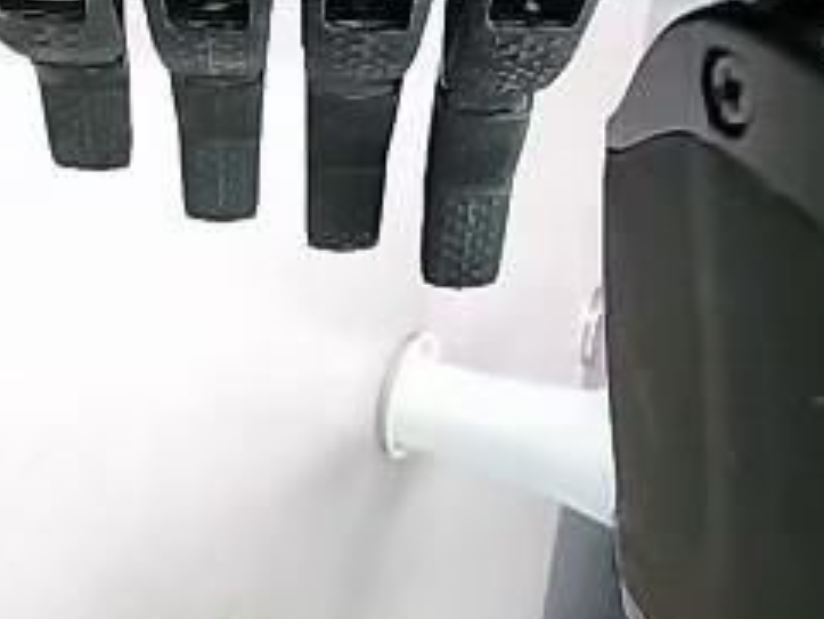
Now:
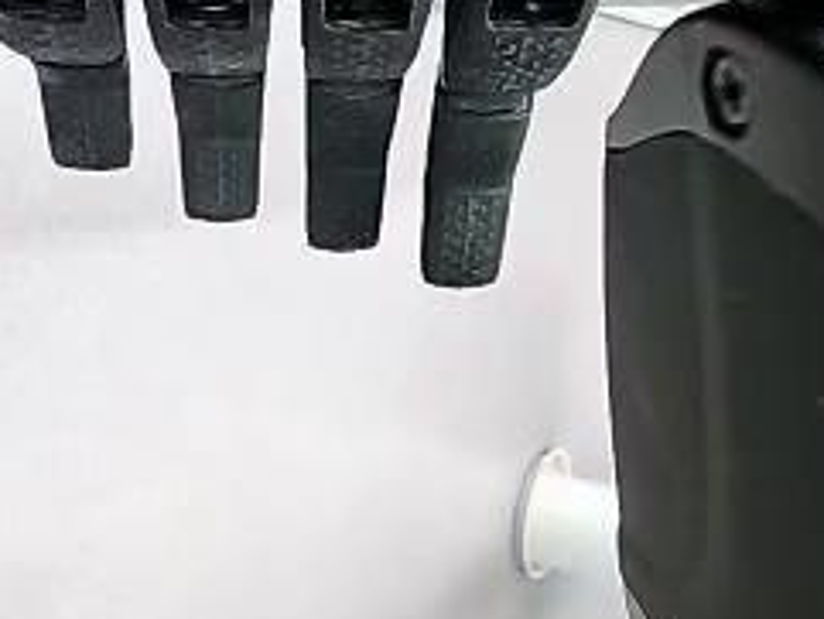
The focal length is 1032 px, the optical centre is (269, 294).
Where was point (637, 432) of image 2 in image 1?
on the gripper
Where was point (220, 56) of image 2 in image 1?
on the gripper
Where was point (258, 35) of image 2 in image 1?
on the gripper
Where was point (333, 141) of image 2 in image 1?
on the gripper
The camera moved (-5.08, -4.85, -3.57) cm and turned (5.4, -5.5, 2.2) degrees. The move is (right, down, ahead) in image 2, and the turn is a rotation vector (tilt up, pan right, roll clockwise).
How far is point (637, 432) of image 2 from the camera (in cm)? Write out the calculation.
Same point in image 1: it moves with the camera, so can't triangulate
Depth ≈ 8.7 cm
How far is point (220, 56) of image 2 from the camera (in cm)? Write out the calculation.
Same point in image 1: it moves with the camera, so can't triangulate
Depth ≈ 14.2 cm
